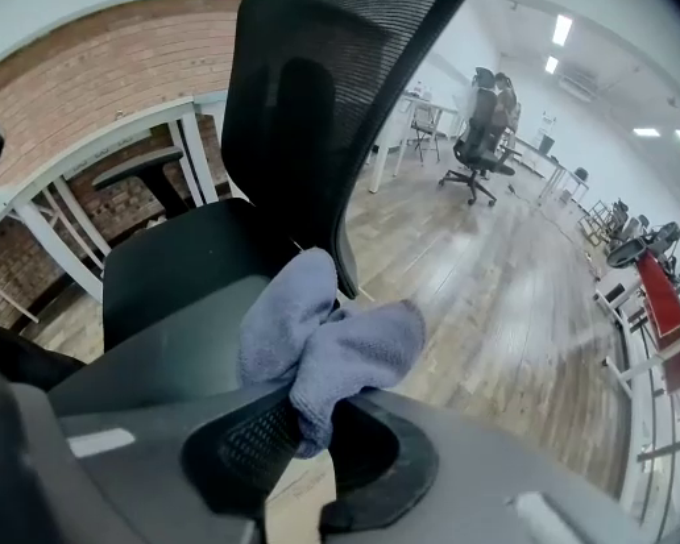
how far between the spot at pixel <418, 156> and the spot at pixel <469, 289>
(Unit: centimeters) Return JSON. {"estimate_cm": 216.1}
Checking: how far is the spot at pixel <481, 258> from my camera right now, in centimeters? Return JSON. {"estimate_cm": 124.0}
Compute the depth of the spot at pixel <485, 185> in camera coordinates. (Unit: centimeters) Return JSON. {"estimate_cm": 197.9}
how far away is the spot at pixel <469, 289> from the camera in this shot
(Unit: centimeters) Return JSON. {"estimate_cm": 104.9}
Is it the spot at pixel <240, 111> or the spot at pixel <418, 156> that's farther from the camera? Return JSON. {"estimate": "spot at pixel <418, 156>"}
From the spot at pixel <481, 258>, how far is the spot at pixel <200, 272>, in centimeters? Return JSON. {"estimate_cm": 153.7}
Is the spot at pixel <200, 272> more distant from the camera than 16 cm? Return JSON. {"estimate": true}
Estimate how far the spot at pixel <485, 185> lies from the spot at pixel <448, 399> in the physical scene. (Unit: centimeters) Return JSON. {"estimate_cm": 233.8}
